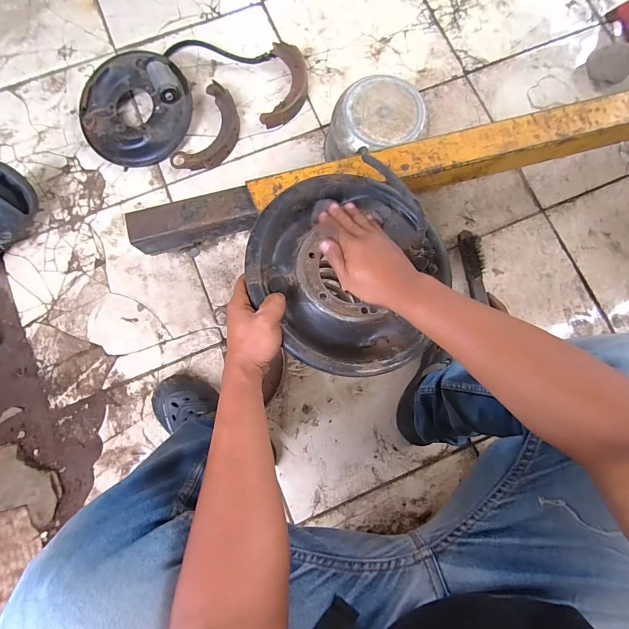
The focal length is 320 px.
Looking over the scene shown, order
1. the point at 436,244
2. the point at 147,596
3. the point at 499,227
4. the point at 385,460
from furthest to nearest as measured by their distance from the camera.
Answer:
the point at 499,227
the point at 385,460
the point at 436,244
the point at 147,596

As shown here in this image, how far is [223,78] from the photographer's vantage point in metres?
0.796

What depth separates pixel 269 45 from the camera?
0.804 meters

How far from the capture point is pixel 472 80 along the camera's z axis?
2.623ft

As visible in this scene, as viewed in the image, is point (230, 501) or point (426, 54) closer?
point (230, 501)

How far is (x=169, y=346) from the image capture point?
0.705m

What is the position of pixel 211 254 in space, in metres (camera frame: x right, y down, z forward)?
(-0.237, -0.138, 0.734)

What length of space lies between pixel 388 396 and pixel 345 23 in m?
0.931

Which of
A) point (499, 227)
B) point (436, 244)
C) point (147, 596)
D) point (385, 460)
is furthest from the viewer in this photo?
point (499, 227)

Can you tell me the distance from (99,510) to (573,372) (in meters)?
0.430

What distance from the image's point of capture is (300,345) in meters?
0.378

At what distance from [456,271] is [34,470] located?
0.987m

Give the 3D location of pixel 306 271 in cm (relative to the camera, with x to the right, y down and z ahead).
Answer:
(-1.0, -5.5, 41.1)

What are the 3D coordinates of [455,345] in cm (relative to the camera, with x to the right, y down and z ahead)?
(13.7, 3.0, 31.1)

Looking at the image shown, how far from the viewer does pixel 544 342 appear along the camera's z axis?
267 millimetres

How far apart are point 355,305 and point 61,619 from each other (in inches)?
14.32

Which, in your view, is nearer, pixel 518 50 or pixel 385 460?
pixel 385 460

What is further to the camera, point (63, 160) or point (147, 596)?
point (63, 160)

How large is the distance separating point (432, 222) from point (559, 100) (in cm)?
44.7

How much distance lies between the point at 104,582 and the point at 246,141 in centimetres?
81.4

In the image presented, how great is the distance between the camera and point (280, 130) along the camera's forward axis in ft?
2.543

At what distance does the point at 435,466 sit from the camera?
26.15 inches

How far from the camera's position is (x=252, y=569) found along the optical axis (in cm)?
24.1
